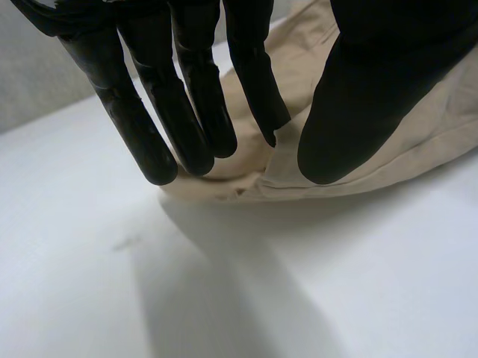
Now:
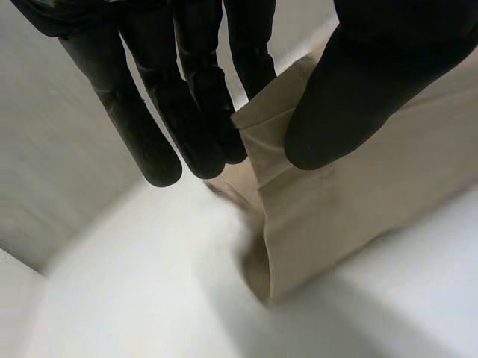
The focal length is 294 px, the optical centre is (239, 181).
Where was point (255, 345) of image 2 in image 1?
[162, 225]
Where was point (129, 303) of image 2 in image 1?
[69, 183]
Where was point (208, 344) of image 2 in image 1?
[128, 219]
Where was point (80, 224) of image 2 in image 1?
[33, 112]
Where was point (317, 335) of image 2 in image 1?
[208, 224]
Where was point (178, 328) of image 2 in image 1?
[107, 206]
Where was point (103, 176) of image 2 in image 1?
[69, 72]
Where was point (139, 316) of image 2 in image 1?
[76, 194]
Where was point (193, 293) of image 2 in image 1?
[127, 185]
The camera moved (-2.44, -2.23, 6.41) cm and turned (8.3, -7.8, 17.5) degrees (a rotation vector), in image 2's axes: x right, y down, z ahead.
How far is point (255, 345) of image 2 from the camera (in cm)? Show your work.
In image 1: (162, 225)
Lens distortion: small
With the camera's turn undone = (162, 225) rotated by (-8.3, 7.8, -17.5) degrees = (224, 283)
Parallax in y = 283 - 345 = -62 px
Pixels from centre = 283 - 181 = 102 px
Depth = (focal length × move down - pixels from centre × move ahead) / parallax = (294 × (-2.23) - 102 × 6.41) / (-62) = (-655.62 - 653.82) / (-62) = -1309.44 / (-62) = 21.1 cm
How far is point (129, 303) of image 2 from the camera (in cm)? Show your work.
In image 1: (69, 183)
Lens distortion: small
With the camera's turn undone = (69, 183) rotated by (-8.3, 7.8, -17.5) degrees = (129, 267)
Parallax in y = 267 - 303 = -36 px
Pixels from centre = 267 - 181 = 86 px
Depth = (focal length × move down - pixels from centre × move ahead) / parallax = (294 × (-2.23) - 86 × 6.41) / (-36) = (-655.62 - 551.26) / (-36) = -1206.88 / (-36) = 33.5 cm
